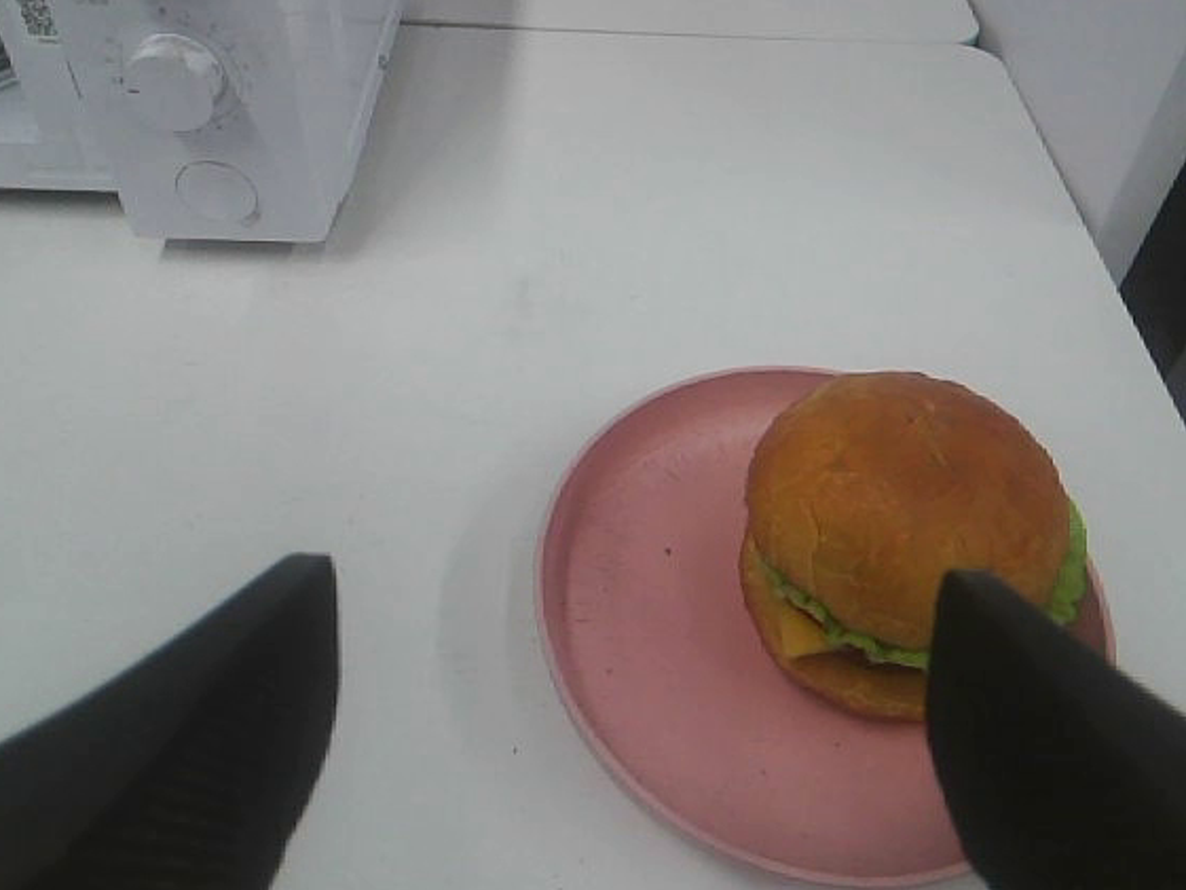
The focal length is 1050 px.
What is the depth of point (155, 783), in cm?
7.3
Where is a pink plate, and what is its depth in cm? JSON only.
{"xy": [647, 620], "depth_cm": 38.6}
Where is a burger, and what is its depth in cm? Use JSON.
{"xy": [905, 533], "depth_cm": 29.8}
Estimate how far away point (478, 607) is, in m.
0.40
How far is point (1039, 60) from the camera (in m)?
0.64
